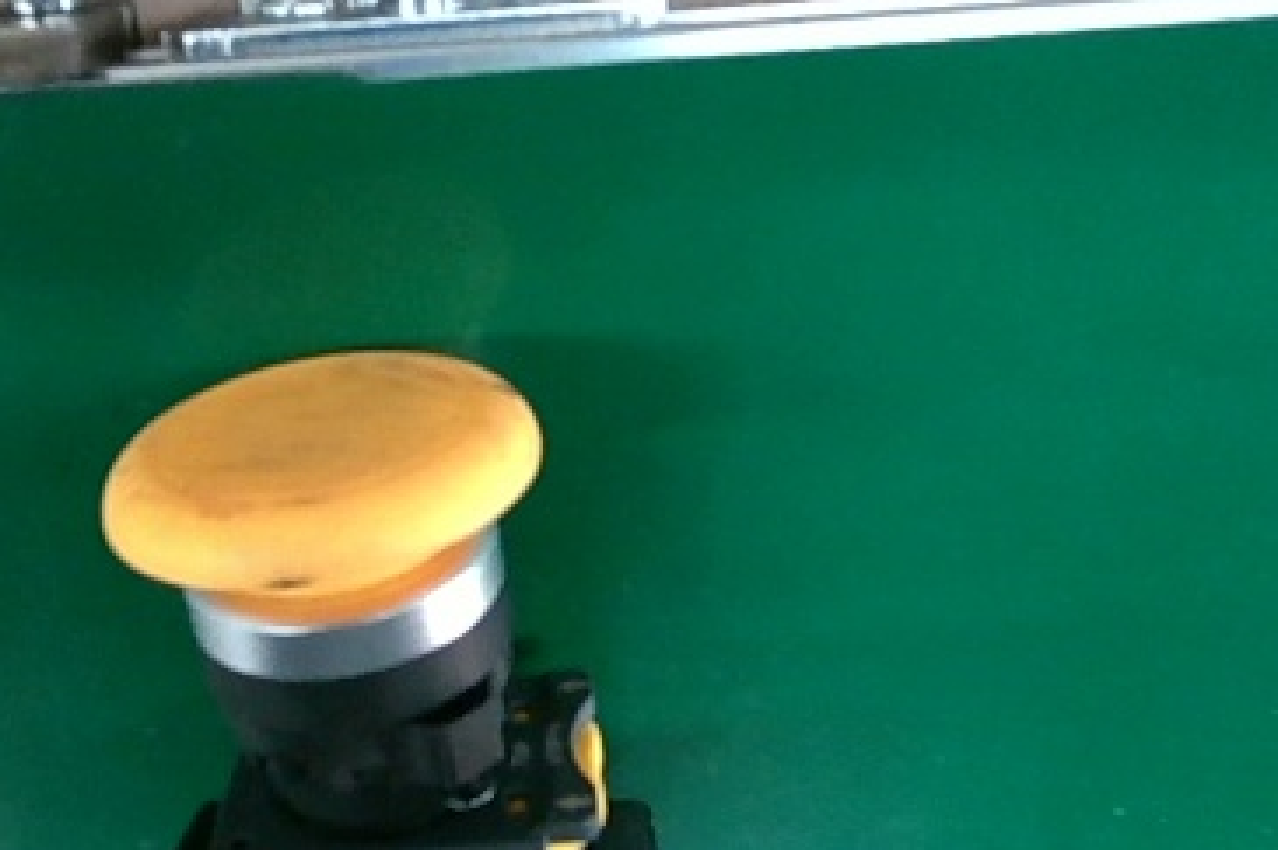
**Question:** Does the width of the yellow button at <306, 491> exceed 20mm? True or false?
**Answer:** true

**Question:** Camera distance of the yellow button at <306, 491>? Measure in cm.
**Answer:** 11.1cm

